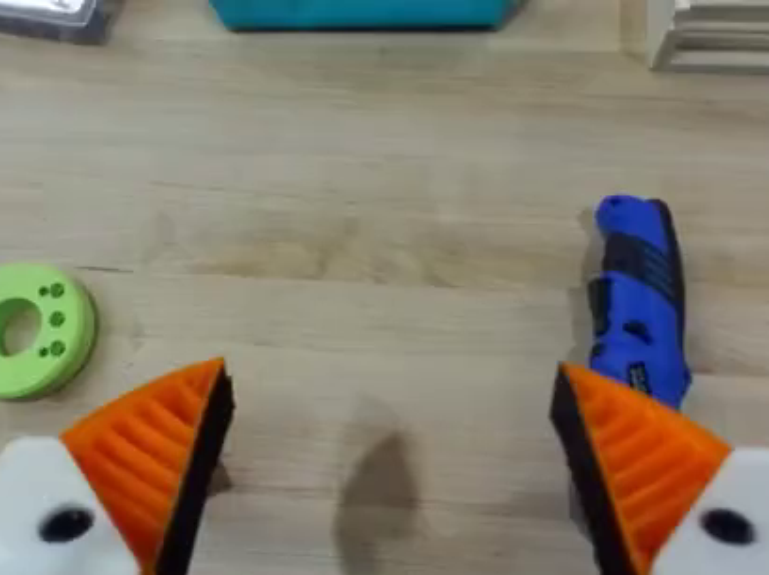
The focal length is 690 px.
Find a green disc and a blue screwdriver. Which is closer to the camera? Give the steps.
Green disc: pixel (19, 329), depth ≈ 44.7 cm
Blue screwdriver: pixel (638, 299), depth ≈ 39.3 cm
Comparison: 39.3 < 44.7
Closer: blue screwdriver
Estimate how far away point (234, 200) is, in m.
0.471
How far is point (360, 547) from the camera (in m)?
0.397
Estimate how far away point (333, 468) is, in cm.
41.1
